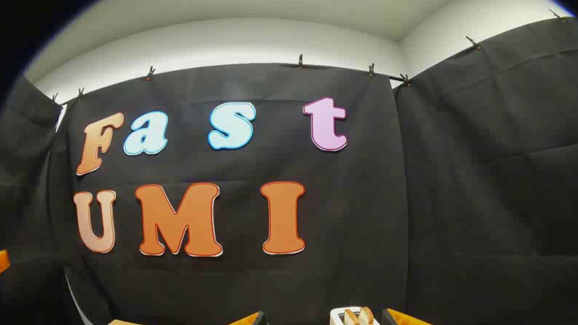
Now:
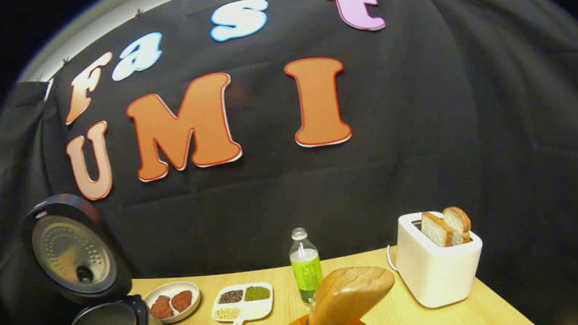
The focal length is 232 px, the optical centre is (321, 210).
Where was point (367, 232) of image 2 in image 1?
[312, 316]
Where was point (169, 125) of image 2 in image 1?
[169, 217]
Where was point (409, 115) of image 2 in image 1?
[350, 229]
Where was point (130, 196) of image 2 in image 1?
[128, 259]
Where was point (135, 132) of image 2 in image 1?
[141, 213]
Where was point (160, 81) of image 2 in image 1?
[165, 173]
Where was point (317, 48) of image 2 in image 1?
[287, 171]
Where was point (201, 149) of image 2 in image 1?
[192, 243]
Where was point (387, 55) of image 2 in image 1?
[343, 173]
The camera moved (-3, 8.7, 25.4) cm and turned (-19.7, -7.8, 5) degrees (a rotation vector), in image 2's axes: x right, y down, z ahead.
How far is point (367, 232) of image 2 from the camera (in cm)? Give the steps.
In image 1: (312, 316)
Lens distortion: too large to triangulate
Estimated depth ≈ 72.8 cm
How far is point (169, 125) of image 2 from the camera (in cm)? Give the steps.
In image 1: (169, 217)
Lens distortion: too large to triangulate
Estimated depth ≈ 52.3 cm
